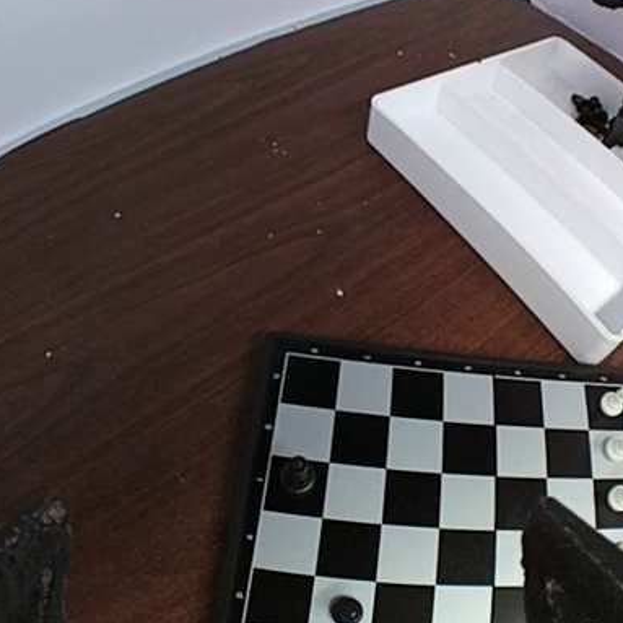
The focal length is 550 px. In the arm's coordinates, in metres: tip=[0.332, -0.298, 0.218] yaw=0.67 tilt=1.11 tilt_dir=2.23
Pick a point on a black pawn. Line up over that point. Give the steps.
Black pawn: at (345, 605)
Going straight down, the gripper lands at: (292, 594)
Offset right in the image ≈ 0.026 m
Offset up in the image ≈ -0.007 m
Image right, in the arm's axes = (cos(yaw), sin(yaw)) = (cos(0.67), sin(0.67)) = (0.784, 0.621)
Image up, in the arm's axes = (-sin(yaw), cos(yaw)) = (-0.621, 0.784)
Move = offset right × image right + offset up × image up = 0.026 × (0.784, 0.621) + (-0.007) × (-0.621, 0.784) = (0.025, 0.011) m
Target = tip + move = (0.332, -0.298) + (0.025, 0.011) = (0.357, -0.287) m
Length of the move = √(0.025² + 0.011²) = 0.027 m
Lined up before moving (within 0.02 m)? 0.027 ≥ 0.02, so no
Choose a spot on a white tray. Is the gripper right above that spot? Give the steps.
White tray: at (591, 239)
Going straight down, the gripper lands at: (292, 594)
Offset right in the image ≈ 0.233 m
Offset up in the image ≈ 0.236 m
Image right, in the arm's axes = (cos(yaw), sin(yaw)) = (cos(0.67), sin(0.67)) = (0.784, 0.621)
Image up, in the arm's axes = (-sin(yaw), cos(yaw)) = (-0.621, 0.784)
Move = offset right × image right + offset up × image up = 0.233 × (0.784, 0.621) + 0.236 × (-0.621, 0.784) = (0.036, 0.330) m
Target = tip + move = (0.332, -0.298) + (0.036, 0.330) = (0.368, 0.032) m
Length of the move = √(0.036² + 0.330²) = 0.332 m
Lined up (within 0.02 m)? 0.332 ≥ 0.02, so no
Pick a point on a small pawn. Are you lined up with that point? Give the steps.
Small pawn: at (612, 402)
Going straight down, the gripper lands at: (292, 594)
Offset right in the image ≈ 0.201 m
Offset up in the image ≈ 0.097 m
Image right, in the arm's axes = (cos(yaw), sin(yaw)) = (cos(0.67), sin(0.67)) = (0.784, 0.621)
Image up, in the arm's axes = (-sin(yaw), cos(yaw)) = (-0.621, 0.784)
Move = offset right × image right + offset up × image up = 0.201 × (0.784, 0.621) + 0.097 × (-0.621, 0.784) = (0.097, 0.201) m
Target = tip + move = (0.332, -0.298) + (0.097, 0.201) = (0.429, -0.097) m
Length of the move = √(0.097² + 0.201²) = 0.223 m
Lined up (within 0.02 m)? 0.223 ≥ 0.02, so no
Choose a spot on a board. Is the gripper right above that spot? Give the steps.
Board: at (431, 451)
Going straight down, the gripper lands at: (292, 594)
Offset right in the image ≈ 0.078 m
Offset up in the image ≈ 0.077 m
Image right, in the arm's axes = (cos(yaw), sin(yaw)) = (cos(0.67), sin(0.67)) = (0.784, 0.621)
Image up, in the arm's axes = (-sin(yaw), cos(yaw)) = (-0.621, 0.784)
Move = offset right × image right + offset up × image up = 0.078 × (0.784, 0.621) + 0.077 × (-0.621, 0.784) = (0.013, 0.109) m
Target = tip + move = (0.332, -0.298) + (0.013, 0.109) = (0.345, -0.189) m
Length of the move = √(0.013² + 0.109²) = 0.110 m
Lined up (within 0.02 m)? 0.110 ≥ 0.02, so no
